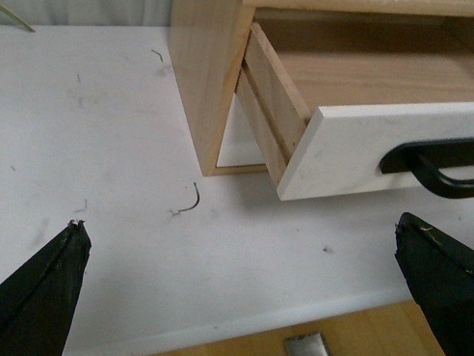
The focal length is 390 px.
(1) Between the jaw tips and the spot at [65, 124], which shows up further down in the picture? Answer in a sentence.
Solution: In the picture, the jaw tips appear further down.
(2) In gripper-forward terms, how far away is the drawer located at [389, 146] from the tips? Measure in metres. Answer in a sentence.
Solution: Along where the gripper points, the separation between its tips and the drawer located at [389, 146] is 0.123 m.
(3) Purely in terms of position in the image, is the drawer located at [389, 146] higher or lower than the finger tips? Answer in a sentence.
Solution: In the image, the drawer located at [389, 146] appears higher than the finger tips.
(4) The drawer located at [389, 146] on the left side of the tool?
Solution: Nope
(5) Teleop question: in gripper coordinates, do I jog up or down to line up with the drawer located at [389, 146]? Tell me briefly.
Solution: Move down.
